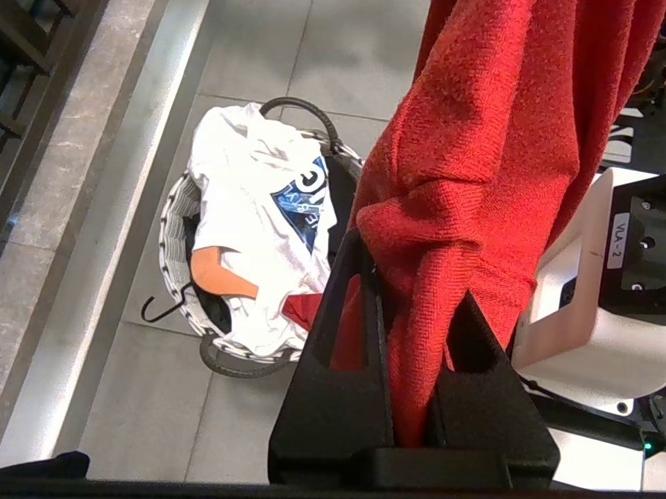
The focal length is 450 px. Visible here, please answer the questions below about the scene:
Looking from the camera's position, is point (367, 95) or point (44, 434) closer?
point (44, 434)

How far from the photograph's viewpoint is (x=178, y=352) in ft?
3.368

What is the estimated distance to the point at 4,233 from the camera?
79.9 centimetres

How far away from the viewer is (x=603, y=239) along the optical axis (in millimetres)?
319

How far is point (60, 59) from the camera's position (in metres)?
0.849

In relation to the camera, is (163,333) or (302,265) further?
(163,333)

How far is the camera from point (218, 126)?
2.435ft

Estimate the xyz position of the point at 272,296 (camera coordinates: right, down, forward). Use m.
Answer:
(-0.090, 0.072, 0.696)

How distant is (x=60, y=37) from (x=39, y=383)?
2.100 feet

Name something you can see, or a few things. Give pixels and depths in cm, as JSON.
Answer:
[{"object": "white cloth", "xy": [252, 208], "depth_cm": 72.2}, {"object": "small laundry basket", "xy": [173, 222], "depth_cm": 74.6}]

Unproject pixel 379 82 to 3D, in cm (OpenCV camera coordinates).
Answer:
(12.2, -43.7, 118.3)

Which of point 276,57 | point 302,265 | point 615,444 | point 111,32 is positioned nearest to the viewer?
point 615,444

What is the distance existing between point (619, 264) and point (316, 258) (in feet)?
1.505

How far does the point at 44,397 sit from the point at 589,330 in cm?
94.4

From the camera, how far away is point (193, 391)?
100.0 centimetres

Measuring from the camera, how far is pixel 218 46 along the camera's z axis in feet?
4.098

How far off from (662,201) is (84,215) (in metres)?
0.875

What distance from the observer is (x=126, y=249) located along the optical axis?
1038mm
